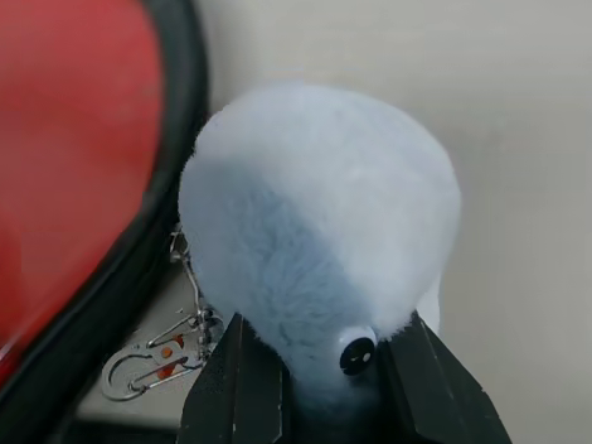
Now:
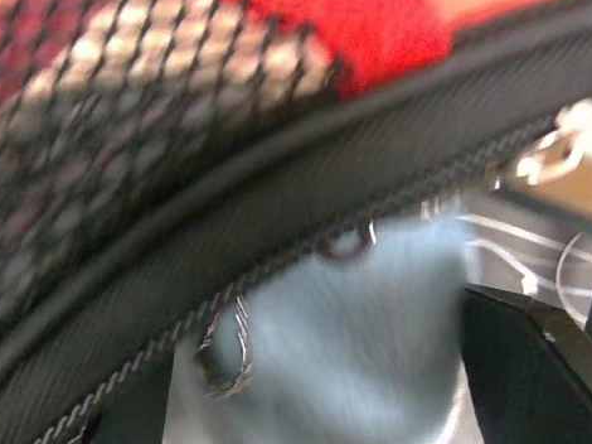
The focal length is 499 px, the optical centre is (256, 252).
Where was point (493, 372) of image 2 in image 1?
on the gripper
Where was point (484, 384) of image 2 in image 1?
on the gripper
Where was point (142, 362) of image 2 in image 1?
on the gripper
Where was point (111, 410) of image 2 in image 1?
on the gripper
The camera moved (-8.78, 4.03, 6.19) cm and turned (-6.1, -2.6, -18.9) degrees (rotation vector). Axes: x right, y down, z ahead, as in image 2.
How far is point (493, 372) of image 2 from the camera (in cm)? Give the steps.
In image 1: it moves with the camera, so can't triangulate
Depth ≈ 8.8 cm
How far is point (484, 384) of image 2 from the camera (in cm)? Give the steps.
In image 1: it moves with the camera, so can't triangulate
Depth ≈ 9.0 cm
